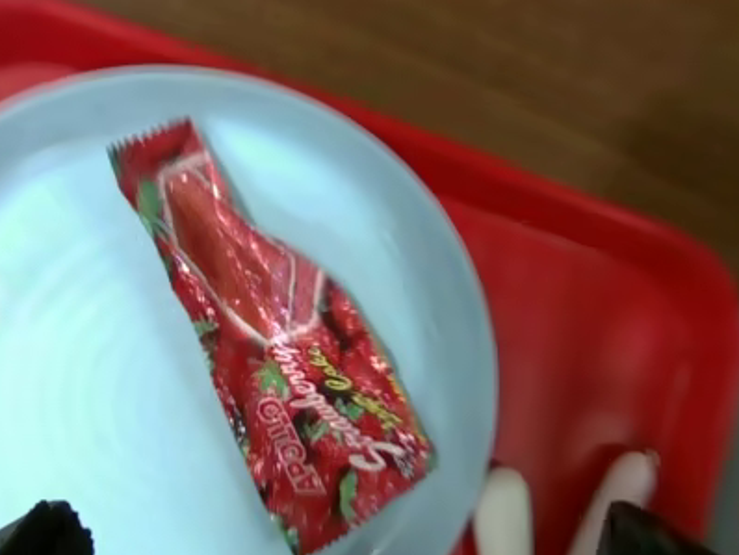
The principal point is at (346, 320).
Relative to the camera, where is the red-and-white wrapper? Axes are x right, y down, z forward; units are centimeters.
(-2.0, 1.1, 18.4)
